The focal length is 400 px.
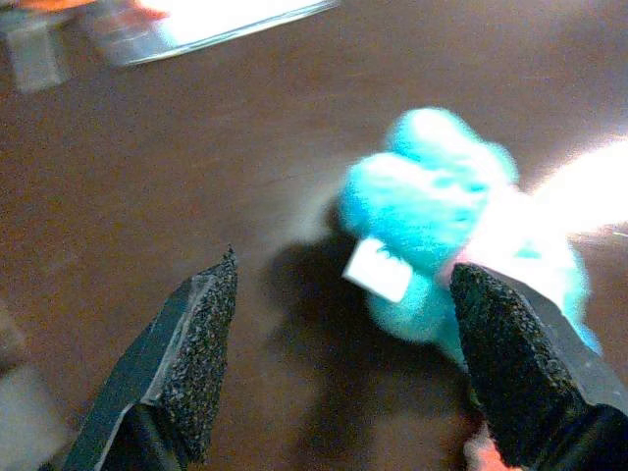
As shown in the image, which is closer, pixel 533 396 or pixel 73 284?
pixel 533 396

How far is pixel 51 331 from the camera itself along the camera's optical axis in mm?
122

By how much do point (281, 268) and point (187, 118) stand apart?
7.5 centimetres

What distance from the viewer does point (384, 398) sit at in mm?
135

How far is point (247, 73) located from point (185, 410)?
15.5 centimetres

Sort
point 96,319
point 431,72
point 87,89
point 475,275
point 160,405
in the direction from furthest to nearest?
point 431,72 → point 87,89 → point 96,319 → point 475,275 → point 160,405

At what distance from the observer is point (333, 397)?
13.2 cm

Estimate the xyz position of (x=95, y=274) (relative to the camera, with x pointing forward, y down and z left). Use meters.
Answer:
(0.132, 0.013, 0.071)

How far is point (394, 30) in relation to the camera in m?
0.224

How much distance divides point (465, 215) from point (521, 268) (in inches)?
0.88

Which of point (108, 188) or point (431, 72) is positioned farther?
point (431, 72)

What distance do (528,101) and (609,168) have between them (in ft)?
0.190

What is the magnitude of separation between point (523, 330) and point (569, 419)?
1.6cm

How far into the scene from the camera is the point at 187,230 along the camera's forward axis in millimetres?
146

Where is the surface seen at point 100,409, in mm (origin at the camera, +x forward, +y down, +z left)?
(66, 29, 35)

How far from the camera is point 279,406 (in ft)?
0.417

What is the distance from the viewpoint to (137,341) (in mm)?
76

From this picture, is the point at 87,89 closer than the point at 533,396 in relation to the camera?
No

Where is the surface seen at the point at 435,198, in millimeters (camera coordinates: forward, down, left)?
(123, -11, -38)

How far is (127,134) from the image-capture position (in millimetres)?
156

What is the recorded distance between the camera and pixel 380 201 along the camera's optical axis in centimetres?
12.5

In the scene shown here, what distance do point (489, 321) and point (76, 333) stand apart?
11.8 cm

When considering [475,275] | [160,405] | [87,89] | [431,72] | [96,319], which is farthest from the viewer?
[431,72]
